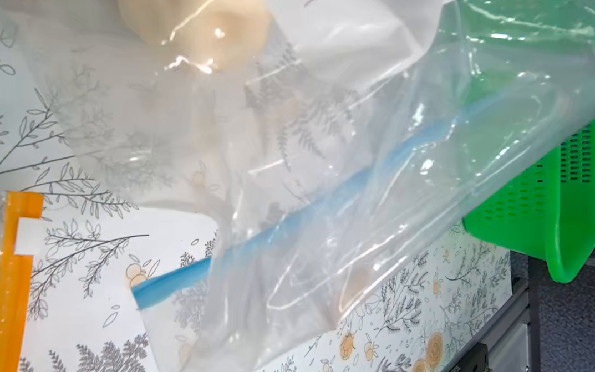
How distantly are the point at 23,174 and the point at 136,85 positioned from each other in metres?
0.071

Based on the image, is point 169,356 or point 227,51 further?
point 169,356

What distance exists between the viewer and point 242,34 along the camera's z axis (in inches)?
5.85

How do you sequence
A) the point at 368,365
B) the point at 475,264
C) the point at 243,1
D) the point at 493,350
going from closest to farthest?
the point at 243,1 → the point at 368,365 → the point at 475,264 → the point at 493,350

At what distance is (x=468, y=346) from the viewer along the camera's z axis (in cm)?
54.4

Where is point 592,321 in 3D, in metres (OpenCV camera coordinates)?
(0.439, 0.194, 0.692)

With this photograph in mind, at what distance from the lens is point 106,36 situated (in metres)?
0.173

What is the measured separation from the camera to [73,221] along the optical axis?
164 mm

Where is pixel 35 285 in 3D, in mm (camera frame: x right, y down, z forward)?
(-121, 44, 153)

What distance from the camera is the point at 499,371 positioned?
0.630m

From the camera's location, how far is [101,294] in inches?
6.91

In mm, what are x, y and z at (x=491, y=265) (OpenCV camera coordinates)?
(261, 104, 600)

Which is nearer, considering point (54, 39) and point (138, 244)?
point (54, 39)

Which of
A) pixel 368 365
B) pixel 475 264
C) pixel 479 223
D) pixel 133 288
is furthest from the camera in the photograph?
pixel 475 264

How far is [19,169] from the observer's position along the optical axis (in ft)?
0.476

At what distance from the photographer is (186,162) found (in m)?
0.212

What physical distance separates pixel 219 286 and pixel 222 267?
11 millimetres

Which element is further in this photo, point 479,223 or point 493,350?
point 493,350

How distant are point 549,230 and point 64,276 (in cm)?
44.7

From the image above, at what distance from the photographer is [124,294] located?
0.185 m

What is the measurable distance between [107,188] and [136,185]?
0.052ft

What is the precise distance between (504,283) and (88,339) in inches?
24.50
